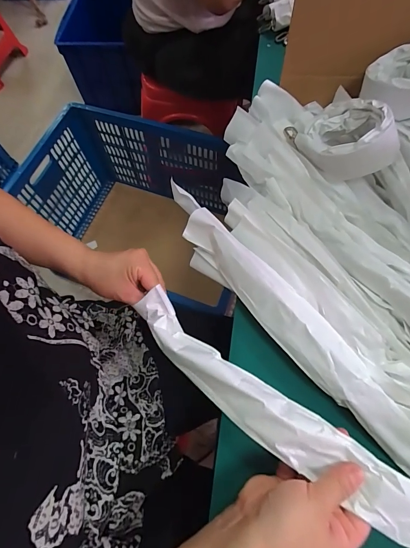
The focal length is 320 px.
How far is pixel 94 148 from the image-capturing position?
1133mm

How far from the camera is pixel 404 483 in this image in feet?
0.988

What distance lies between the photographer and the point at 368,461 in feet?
1.014

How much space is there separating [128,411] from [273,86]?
49.5 centimetres

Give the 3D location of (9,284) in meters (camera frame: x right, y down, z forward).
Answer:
(-0.138, 0.006, 0.220)

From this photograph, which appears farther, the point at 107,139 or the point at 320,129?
the point at 107,139

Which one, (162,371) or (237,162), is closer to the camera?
(237,162)

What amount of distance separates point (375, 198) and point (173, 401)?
1.423 ft

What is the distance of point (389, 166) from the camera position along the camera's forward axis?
1.187ft

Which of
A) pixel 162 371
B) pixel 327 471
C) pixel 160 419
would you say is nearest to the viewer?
pixel 327 471

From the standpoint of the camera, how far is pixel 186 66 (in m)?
0.732

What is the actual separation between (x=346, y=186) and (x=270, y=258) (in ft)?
0.439

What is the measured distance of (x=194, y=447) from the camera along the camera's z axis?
650 mm

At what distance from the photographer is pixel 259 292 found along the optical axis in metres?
0.356

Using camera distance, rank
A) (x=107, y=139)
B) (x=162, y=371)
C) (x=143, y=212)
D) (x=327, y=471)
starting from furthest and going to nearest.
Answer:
(x=143, y=212)
(x=107, y=139)
(x=162, y=371)
(x=327, y=471)

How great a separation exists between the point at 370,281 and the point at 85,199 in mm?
1171

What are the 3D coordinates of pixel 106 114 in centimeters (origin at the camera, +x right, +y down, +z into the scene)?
(-32.3, -52.1, 94.3)

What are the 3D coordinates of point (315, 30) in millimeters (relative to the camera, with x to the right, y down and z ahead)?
(147, -323, 379)

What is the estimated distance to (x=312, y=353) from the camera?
336 millimetres

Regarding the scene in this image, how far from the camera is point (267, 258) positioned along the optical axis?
393 mm

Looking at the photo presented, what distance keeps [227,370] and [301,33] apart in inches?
17.01

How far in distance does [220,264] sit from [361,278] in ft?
0.506

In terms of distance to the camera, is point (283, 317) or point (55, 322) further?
point (283, 317)
